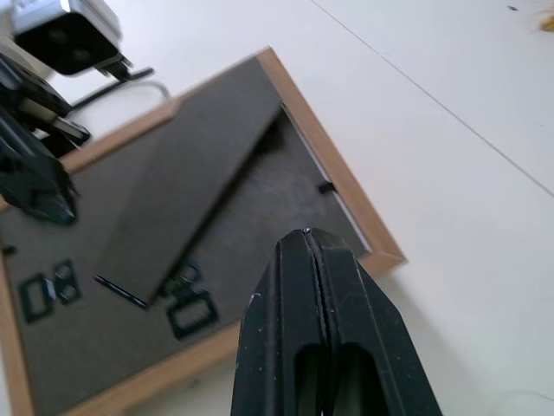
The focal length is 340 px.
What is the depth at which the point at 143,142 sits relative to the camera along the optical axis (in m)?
0.223

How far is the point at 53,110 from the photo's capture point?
196mm

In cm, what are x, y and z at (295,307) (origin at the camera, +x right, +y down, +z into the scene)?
(0.4, 1.8, 6.3)

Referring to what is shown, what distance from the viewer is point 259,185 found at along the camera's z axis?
0.609 feet

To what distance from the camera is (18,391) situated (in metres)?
0.166

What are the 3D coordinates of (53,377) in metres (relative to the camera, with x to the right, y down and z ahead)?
(-0.108, 0.084, 0.167)

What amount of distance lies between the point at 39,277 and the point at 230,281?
0.370ft

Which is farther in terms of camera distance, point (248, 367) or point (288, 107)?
point (288, 107)

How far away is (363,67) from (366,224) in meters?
0.176

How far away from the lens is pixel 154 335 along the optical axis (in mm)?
164

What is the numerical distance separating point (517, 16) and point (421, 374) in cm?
38.8

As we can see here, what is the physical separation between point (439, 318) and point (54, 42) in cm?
24.4

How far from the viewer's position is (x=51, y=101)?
7.50 inches

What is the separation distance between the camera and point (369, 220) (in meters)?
0.174

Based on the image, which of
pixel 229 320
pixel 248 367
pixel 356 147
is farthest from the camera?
pixel 356 147

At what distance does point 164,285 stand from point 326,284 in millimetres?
127

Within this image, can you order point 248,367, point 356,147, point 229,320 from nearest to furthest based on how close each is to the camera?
1. point 248,367
2. point 229,320
3. point 356,147

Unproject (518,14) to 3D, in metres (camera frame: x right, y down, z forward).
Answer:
(0.229, -0.180, 0.315)

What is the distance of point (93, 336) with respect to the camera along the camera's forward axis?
0.559 feet

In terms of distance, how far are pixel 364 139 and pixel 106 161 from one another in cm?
17.3

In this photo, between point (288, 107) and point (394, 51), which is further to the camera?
point (394, 51)

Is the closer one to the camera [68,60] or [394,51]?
[68,60]

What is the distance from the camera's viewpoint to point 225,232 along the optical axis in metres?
0.177
